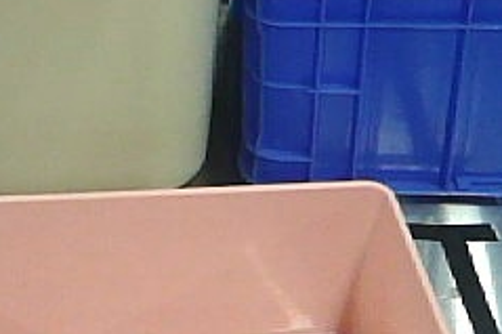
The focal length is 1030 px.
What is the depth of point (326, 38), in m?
0.665
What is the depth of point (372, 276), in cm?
57.9
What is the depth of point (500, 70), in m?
0.679
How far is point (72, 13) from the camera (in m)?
0.640
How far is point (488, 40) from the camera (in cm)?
67.0
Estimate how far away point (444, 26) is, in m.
0.661
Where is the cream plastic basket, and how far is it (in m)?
(99, 74), 0.663 m
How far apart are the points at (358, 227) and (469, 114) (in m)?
0.162
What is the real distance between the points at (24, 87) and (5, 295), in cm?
14.1
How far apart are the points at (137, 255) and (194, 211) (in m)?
0.041
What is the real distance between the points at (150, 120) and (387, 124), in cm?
16.1
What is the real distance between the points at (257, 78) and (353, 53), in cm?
7.0
